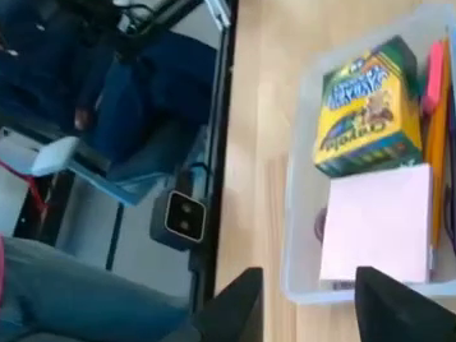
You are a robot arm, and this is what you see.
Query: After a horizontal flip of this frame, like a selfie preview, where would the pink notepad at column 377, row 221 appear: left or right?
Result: left
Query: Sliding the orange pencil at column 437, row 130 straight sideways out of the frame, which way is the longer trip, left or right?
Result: left
